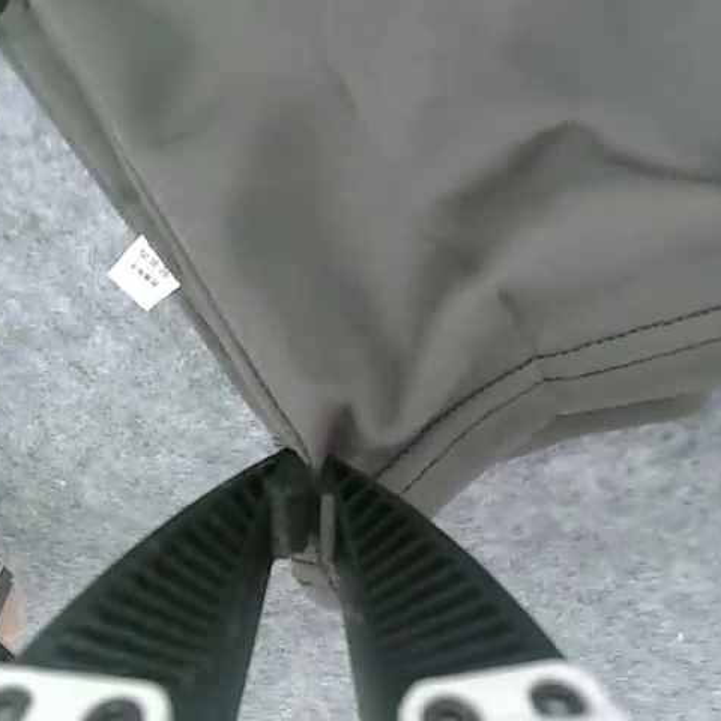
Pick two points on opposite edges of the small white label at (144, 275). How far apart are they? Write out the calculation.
Real span ≈ 1.5 cm
Edges: (123, 254), (165, 296)
Apparent span = √((165 - 123)² + (296 - 254)²) = 59 px
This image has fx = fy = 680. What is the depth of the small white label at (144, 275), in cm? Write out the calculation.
Depth = focal length · real span / apparent span = 680 · 1.5 / 59 = 17.3 cm
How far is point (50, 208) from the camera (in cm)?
17.5
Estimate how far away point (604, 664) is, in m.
0.233
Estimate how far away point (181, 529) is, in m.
0.104
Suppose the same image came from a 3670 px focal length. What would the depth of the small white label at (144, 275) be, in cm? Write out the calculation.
Depth = focal length · real span / apparent span = 3670 · 1.5 / 59 = 93.3 cm
